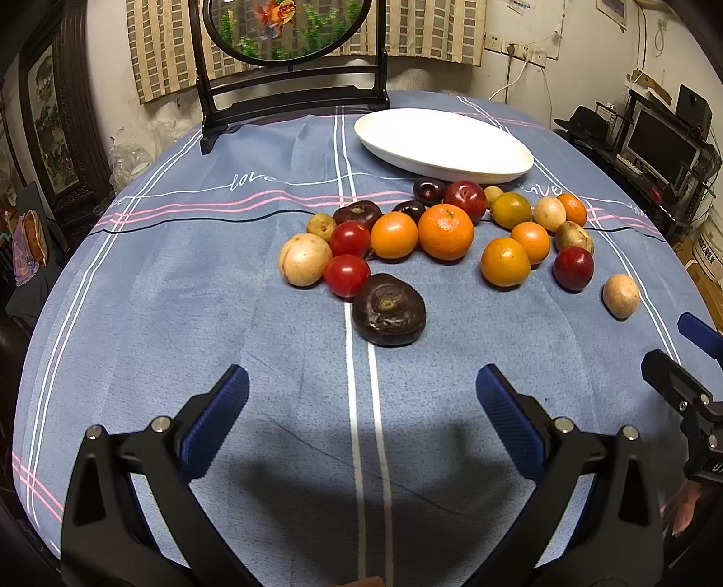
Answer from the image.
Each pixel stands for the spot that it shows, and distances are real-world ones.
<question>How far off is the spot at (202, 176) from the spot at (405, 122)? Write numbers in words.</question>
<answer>thirty-three centimetres</answer>
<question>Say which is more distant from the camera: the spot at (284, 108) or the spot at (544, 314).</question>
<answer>the spot at (284, 108)</answer>
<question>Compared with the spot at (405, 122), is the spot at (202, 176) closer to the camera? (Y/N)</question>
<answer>Y</answer>
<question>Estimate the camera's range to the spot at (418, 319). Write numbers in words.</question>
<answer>sixteen centimetres</answer>
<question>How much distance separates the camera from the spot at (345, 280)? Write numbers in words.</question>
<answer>eighteen centimetres</answer>
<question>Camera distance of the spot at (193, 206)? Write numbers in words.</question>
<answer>twenty-seven centimetres</answer>
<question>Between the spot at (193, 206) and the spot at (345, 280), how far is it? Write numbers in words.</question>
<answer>twenty-three centimetres</answer>
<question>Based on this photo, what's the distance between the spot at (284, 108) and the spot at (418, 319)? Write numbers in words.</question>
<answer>forty-nine centimetres</answer>
